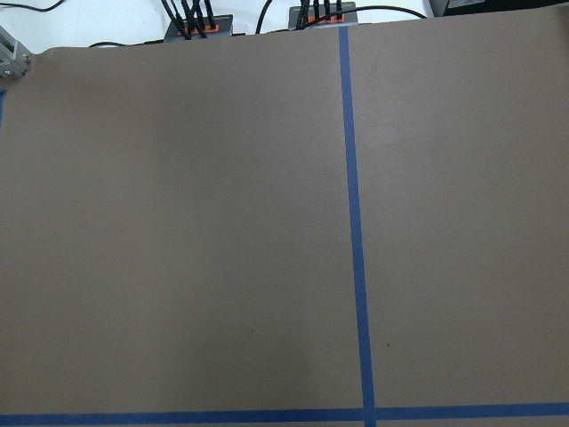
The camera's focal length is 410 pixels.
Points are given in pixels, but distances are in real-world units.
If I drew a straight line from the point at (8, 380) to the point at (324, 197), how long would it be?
It comes to 35.4cm.

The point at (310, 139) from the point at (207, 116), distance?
I get 11.7cm.

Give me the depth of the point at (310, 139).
The depth is 43.1cm.

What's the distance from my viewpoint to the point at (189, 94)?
It's about 45.9cm away.

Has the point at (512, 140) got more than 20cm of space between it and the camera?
yes

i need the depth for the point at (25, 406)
About 38.5cm from the camera.

